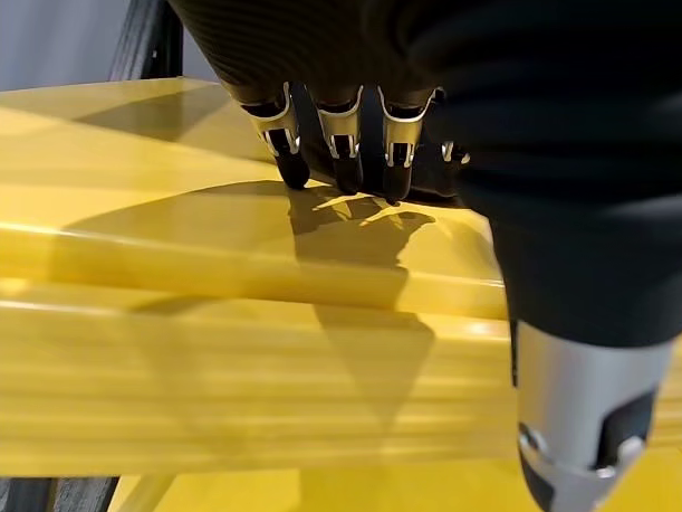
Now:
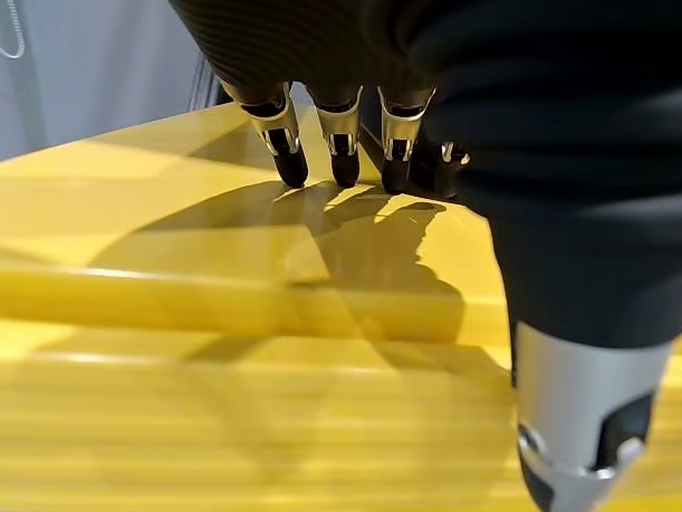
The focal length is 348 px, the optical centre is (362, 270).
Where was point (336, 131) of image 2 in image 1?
on the gripper
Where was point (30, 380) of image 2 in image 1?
out of view
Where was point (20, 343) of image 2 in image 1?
out of view
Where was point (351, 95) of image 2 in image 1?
on the gripper
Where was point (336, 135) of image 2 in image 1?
on the gripper
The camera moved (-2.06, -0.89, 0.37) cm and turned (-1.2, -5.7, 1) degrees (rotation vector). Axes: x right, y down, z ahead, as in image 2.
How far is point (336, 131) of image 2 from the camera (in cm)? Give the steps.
Same point in image 1: it moves with the camera, so can't triangulate
Estimated depth ≈ 16.2 cm
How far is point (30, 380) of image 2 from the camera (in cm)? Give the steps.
Same point in image 1: out of view, so can't triangulate
Estimated depth ≈ 8.2 cm
